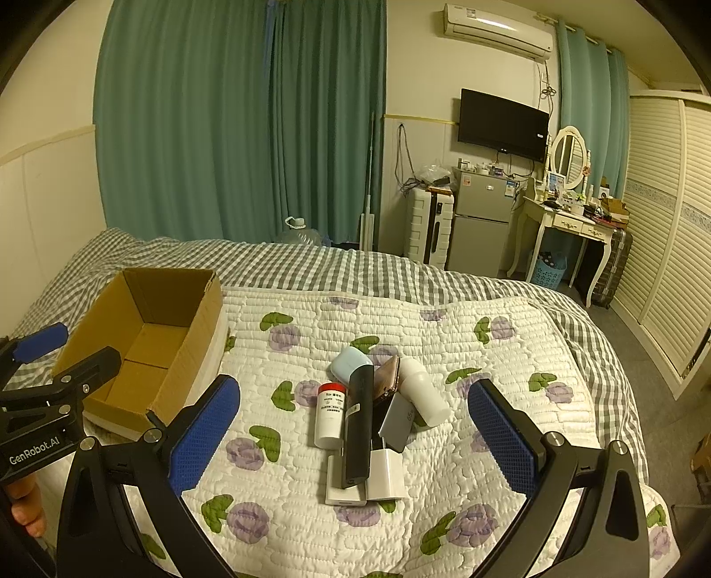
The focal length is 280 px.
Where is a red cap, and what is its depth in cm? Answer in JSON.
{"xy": [332, 387], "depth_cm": 31.8}
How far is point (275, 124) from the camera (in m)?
1.868
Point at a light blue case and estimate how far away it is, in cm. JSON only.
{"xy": [349, 363], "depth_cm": 36.2}
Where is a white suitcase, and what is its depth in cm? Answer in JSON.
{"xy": [429, 227], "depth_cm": 172.5}
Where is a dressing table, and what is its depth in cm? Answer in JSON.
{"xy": [565, 218], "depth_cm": 139.9}
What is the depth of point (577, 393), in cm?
25.3
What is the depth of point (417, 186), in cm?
173.4
